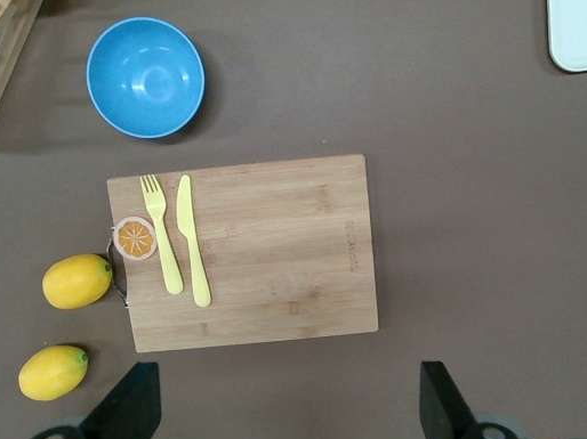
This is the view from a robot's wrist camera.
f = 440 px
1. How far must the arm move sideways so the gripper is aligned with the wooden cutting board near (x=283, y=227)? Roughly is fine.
Just about 4 cm to the left.
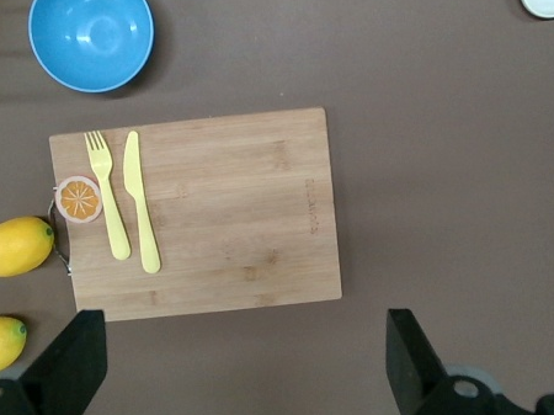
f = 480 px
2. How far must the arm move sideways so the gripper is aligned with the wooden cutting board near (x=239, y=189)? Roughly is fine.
Just about 4 cm to the left.
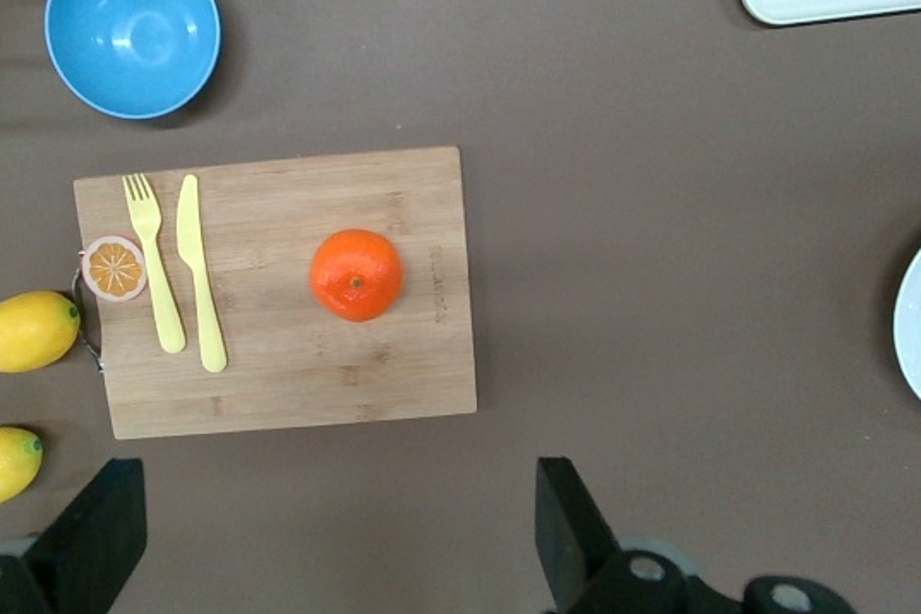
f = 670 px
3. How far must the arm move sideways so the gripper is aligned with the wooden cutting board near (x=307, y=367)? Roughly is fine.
Just about 6 cm to the left.
